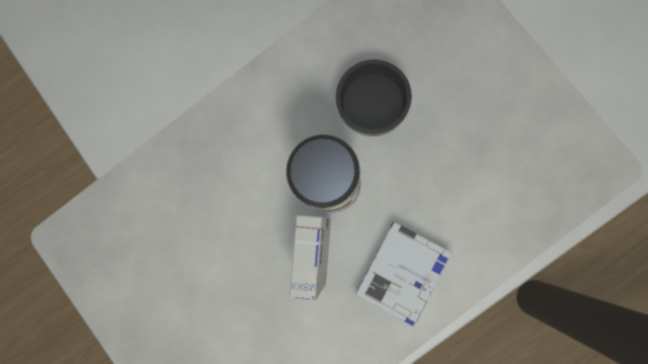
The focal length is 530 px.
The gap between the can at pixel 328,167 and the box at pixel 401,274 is 4cm.
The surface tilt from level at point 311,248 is 0°.
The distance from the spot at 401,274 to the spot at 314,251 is 12cm.
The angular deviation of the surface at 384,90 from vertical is 90°.
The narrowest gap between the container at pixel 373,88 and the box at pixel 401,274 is 8cm.
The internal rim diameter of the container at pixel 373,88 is 6cm.
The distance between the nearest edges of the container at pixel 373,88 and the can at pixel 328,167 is 3cm.
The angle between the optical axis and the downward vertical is 6°.
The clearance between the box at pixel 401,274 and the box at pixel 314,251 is 3cm.
